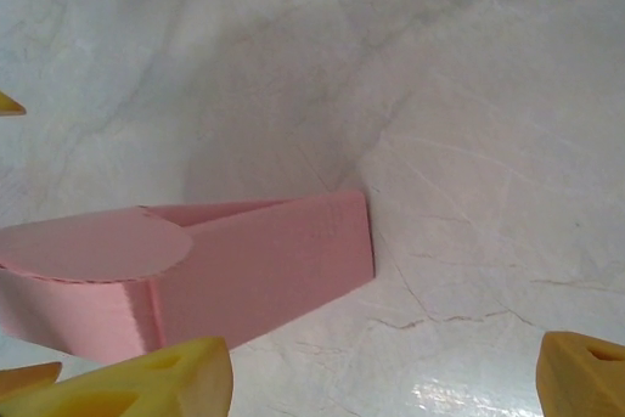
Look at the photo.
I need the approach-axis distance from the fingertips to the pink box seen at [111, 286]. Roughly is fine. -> Roughly 4cm ahead of the tips.
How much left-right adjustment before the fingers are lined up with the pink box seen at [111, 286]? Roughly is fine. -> Roughly 8cm left.
